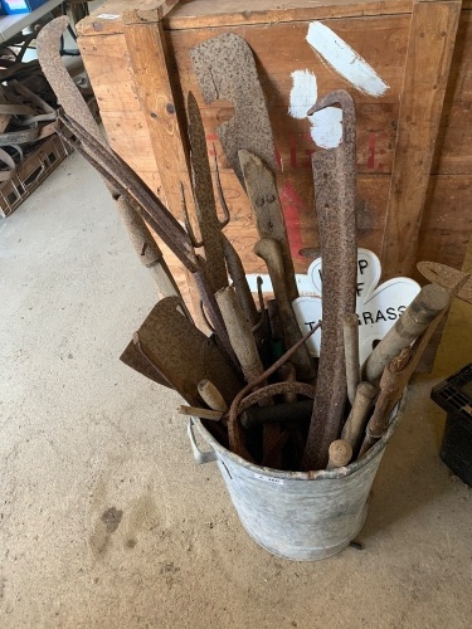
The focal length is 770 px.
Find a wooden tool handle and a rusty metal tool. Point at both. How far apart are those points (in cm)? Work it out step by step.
Wooden tool handle: at (285, 306), depth: about 119.8 cm
Rusty metal tool: at (332, 278), depth: about 108.9 cm
Offset in the image plane: about 7.2 cm
Depth offset = 119.8 - 108.9 = 10.9 cm
Straight-line distance = sqrt(offset in the image plane^2 + depth offset^2) = sqrt(7.2^2 + 10.9^2) = 13.1 cm
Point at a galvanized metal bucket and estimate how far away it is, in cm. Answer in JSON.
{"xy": [297, 498], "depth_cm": 110.5}
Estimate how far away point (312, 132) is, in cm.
120.5
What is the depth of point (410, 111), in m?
1.142
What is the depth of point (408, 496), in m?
1.400
